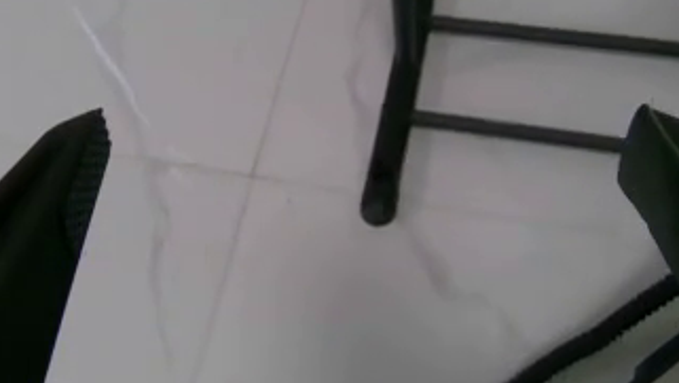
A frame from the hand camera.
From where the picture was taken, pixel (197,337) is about 76.2 centimetres away.
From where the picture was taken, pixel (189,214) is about 81.8 centimetres away.
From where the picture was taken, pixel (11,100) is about 90.2 centimetres away.
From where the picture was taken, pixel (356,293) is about 76.6 centimetres away.
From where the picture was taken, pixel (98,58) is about 91.9 centimetres away.
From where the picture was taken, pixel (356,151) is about 83.2 centimetres away.
